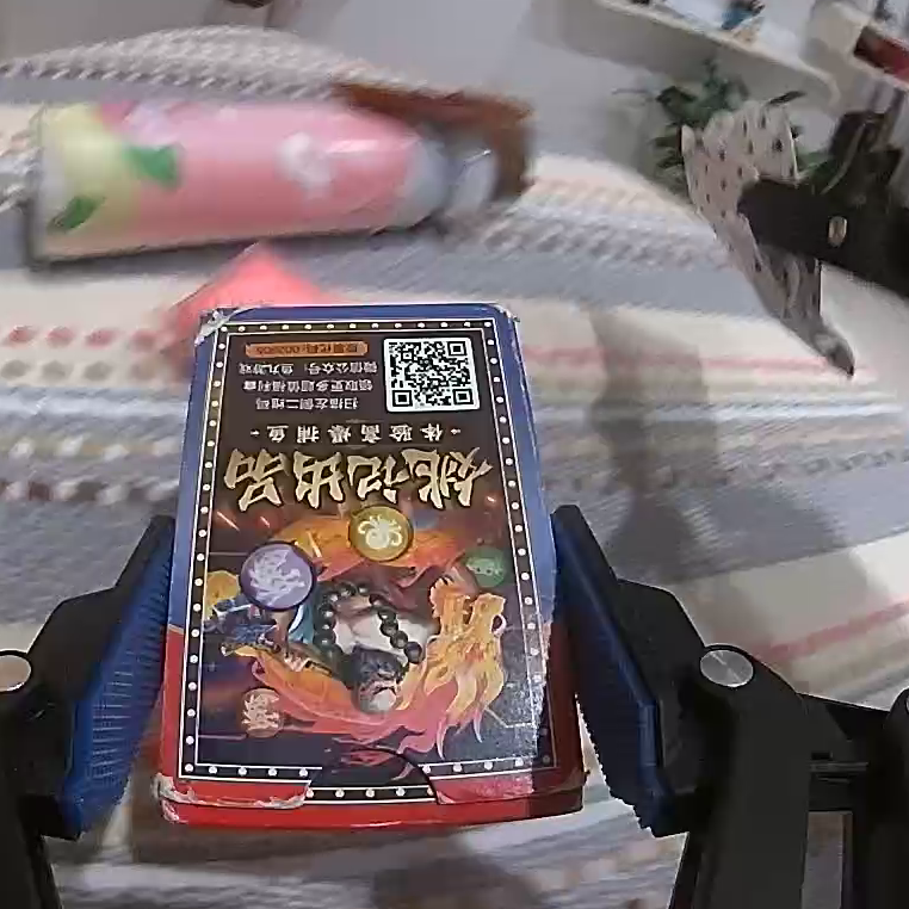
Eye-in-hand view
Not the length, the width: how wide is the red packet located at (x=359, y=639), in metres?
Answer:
Somewhere near 0.056 metres.
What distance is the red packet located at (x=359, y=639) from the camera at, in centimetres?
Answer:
9.5 centimetres.
